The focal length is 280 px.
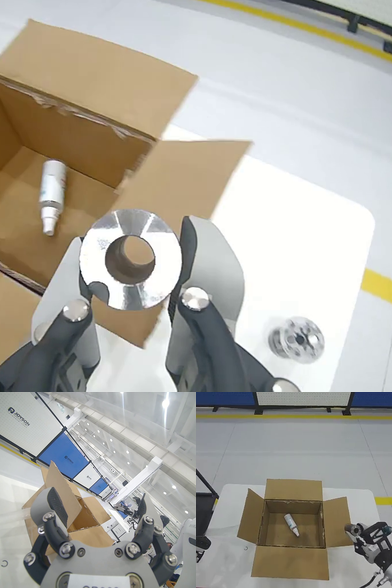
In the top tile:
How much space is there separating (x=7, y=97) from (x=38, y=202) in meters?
0.179

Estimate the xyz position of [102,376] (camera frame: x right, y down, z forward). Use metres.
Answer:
(-0.128, 0.254, 0.343)

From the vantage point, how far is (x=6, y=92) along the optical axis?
0.400 m

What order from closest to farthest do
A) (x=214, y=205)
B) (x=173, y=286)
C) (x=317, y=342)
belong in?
(x=173, y=286)
(x=214, y=205)
(x=317, y=342)

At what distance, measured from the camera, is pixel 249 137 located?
1518 mm

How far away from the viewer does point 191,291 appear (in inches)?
3.35

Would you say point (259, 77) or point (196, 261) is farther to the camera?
point (259, 77)

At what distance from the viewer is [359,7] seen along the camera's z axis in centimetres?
196.7

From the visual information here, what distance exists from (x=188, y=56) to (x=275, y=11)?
2.773 feet

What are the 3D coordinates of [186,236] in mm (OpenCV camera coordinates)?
(-4, 18, 114)

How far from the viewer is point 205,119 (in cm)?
153.6

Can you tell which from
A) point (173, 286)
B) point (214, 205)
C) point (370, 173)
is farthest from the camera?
point (370, 173)

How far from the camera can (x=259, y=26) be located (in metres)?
2.041

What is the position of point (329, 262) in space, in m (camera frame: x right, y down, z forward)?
(0.216, 0.115, 0.487)

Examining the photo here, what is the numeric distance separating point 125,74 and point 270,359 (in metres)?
0.458

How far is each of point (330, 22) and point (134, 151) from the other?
2.353 metres

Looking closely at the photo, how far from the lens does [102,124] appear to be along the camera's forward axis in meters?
0.370

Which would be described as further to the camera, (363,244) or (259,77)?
(259,77)

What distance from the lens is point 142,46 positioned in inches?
70.56

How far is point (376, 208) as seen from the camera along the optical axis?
4.633 feet

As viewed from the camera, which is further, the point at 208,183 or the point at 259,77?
the point at 259,77

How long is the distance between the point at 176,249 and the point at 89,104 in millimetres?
336

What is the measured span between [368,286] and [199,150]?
115.4 cm
